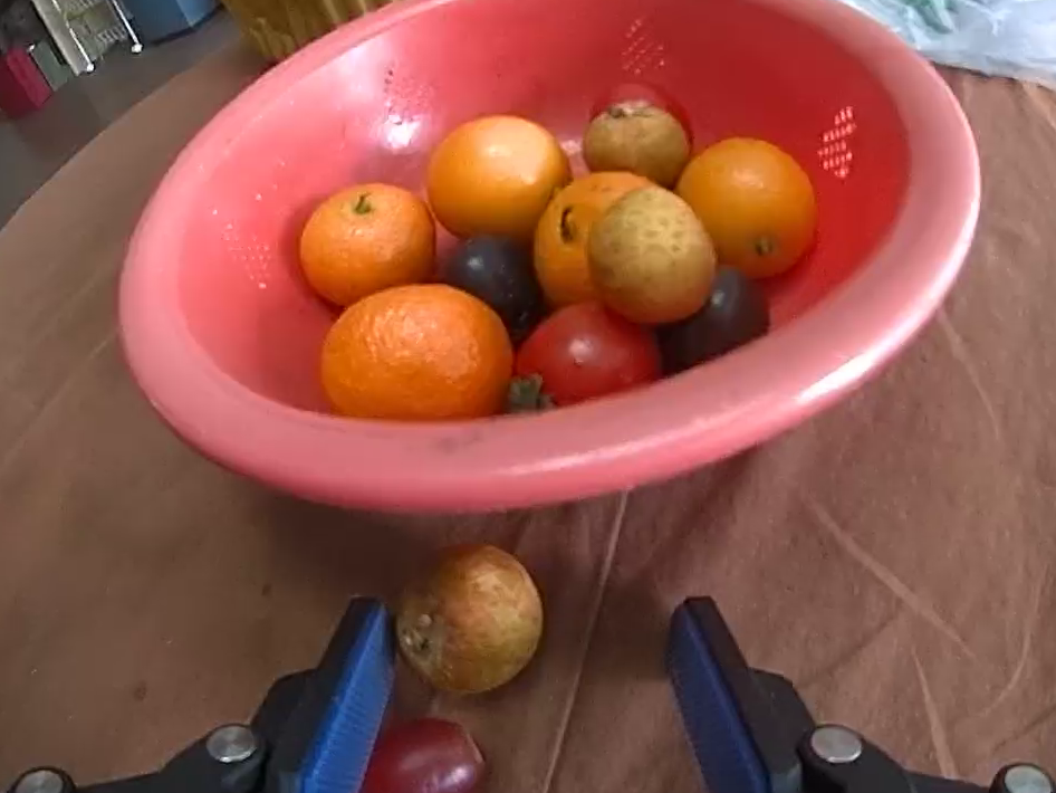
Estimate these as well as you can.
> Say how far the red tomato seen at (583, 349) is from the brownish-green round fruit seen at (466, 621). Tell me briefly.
Somewhere around 5.5 cm.
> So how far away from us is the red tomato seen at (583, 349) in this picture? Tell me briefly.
Roughly 13.1 cm.
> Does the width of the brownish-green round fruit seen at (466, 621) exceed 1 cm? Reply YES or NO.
YES
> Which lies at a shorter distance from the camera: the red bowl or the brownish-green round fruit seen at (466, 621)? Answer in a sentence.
The brownish-green round fruit is nearer.
